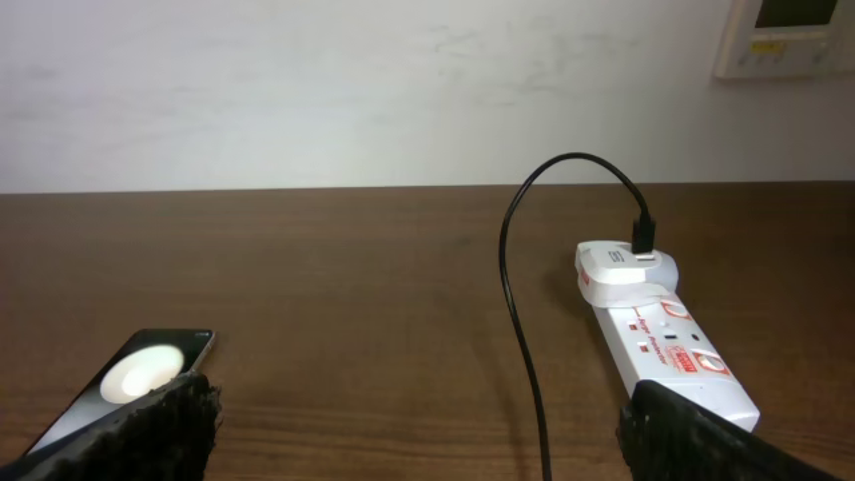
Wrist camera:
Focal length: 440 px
Test item: indicate whether the phone is located left or right of the gripper. Left.
What's the approach distance from the fingertips to the phone? About 20.1 cm.
